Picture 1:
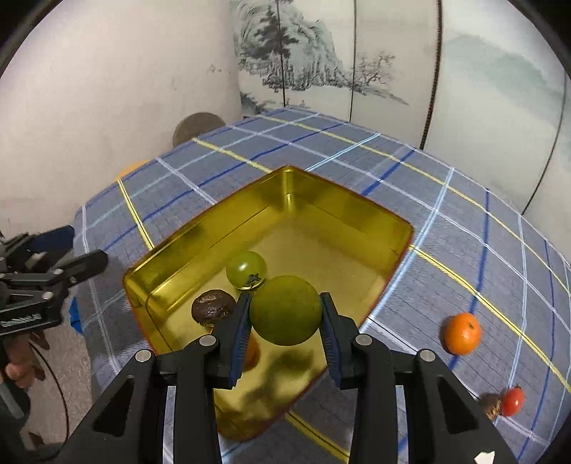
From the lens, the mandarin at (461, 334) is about 0.132 m away.
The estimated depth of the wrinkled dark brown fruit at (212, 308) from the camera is 0.164 m.
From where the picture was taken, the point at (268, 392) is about 0.144 m away.
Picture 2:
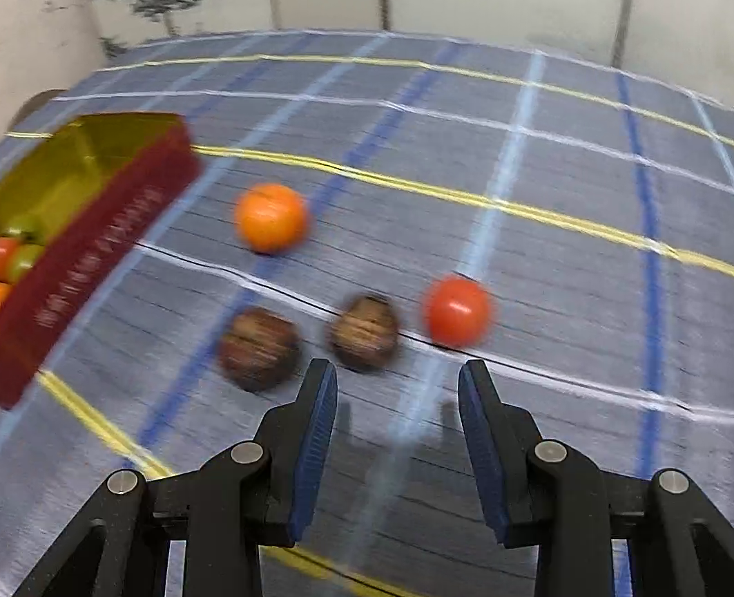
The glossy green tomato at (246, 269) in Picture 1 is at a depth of 0.188 m.
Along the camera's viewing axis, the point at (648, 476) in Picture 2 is 0.139 m out.
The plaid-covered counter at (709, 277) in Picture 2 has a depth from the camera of 0.198 m.
